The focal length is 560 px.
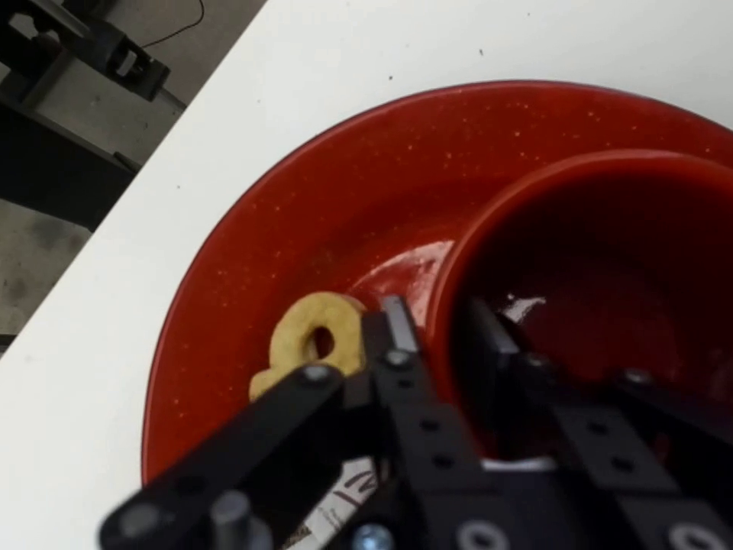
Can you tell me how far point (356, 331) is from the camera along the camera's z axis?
8.19 inches

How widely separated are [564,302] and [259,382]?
11.7 centimetres

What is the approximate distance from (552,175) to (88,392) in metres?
0.21

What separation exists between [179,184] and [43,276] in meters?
1.22

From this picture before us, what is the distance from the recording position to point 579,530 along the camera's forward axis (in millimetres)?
86

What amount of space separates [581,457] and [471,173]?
13.5 centimetres

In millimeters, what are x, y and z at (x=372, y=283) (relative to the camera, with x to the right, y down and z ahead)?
(2, 3, 225)

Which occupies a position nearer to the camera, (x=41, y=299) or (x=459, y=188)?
(x=459, y=188)

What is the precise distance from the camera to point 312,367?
12.0cm

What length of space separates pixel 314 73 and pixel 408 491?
199mm

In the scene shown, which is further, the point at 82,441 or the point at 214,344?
the point at 82,441

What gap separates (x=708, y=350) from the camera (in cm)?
18.4

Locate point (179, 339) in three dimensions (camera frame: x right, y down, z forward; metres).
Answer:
(-0.073, 0.025, 0.214)

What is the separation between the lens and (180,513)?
3.16 inches

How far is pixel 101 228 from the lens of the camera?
249 mm

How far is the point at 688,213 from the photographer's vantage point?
148 millimetres

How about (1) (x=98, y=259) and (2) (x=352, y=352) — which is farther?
(1) (x=98, y=259)

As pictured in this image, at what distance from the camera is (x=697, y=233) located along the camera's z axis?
154mm

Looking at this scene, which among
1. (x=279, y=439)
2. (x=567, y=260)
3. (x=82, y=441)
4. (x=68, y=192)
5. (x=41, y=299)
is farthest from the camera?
(x=41, y=299)

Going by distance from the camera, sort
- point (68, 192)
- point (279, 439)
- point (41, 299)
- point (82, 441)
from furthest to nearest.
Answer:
point (41, 299) > point (68, 192) > point (82, 441) > point (279, 439)

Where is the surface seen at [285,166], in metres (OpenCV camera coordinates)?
(-0.032, -0.042, 0.214)

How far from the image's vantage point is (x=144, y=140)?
1.28 metres

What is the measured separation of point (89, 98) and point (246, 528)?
1.46m
